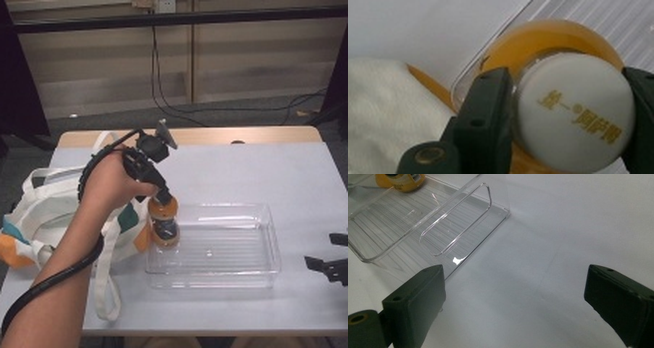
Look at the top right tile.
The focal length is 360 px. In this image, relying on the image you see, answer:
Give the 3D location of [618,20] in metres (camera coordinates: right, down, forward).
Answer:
(0.085, -0.048, 0.249)

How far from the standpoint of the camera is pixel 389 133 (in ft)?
0.532

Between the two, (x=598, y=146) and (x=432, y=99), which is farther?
(x=432, y=99)

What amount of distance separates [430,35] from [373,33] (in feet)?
0.127

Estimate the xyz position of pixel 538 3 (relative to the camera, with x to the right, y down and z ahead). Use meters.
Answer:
(0.027, -0.058, 0.247)

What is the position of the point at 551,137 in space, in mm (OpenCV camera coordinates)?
(13, 13, 89)

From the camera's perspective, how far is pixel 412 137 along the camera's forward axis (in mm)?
166

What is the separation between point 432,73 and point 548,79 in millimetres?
172

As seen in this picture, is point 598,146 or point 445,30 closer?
point 598,146

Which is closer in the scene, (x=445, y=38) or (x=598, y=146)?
(x=598, y=146)

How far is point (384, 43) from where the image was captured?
0.249 metres

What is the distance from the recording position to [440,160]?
0.069 m

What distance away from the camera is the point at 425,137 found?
0.170 meters

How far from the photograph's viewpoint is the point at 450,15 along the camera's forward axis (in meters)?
0.249

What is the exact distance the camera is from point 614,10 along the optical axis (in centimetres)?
24.8

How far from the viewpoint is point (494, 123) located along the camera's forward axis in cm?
7.5

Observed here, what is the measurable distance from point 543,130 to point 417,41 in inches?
7.04

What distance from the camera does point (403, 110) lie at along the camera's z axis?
16.9cm

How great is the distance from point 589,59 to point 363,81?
0.120 meters

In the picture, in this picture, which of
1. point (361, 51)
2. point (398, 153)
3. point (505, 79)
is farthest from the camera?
point (361, 51)

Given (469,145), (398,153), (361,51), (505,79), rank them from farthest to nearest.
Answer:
1. (361,51)
2. (398,153)
3. (505,79)
4. (469,145)

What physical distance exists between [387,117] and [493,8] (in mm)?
116

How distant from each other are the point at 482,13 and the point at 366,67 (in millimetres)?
98
